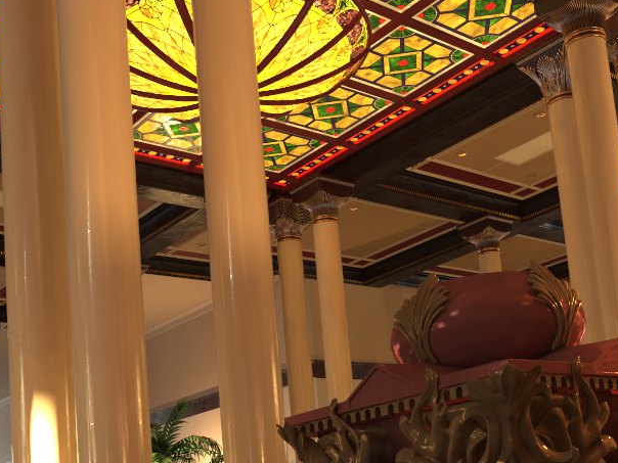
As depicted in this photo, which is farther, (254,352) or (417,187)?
(417,187)

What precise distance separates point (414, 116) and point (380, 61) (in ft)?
4.49

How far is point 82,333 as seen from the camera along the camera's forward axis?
14.3ft

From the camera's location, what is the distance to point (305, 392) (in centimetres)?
1207

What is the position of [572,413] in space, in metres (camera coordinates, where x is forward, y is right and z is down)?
(1.07, 0.33, 0.22)

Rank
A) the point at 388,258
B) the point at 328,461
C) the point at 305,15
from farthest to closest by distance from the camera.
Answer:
the point at 388,258 → the point at 305,15 → the point at 328,461

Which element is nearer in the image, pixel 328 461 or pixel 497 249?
pixel 328 461

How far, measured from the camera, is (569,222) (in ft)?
29.4

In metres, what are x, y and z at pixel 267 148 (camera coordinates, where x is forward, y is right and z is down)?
(11.95, -0.54, -1.04)

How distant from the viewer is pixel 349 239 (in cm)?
1582

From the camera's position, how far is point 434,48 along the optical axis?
9.92 m

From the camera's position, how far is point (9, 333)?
5061 mm

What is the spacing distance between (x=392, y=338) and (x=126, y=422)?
3.13 metres

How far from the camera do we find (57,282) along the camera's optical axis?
16.9ft

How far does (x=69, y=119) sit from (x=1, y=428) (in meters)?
25.7

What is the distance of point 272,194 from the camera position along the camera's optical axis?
13.3 m

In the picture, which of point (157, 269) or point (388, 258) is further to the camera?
point (388, 258)

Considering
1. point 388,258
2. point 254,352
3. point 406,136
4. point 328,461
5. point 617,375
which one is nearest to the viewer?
point 617,375

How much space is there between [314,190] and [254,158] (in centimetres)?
694

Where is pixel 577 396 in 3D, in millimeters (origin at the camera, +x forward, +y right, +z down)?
(1073, 338, 202)

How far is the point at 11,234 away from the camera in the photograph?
5.20m

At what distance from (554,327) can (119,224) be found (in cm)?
356

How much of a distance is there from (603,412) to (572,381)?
0.06 m
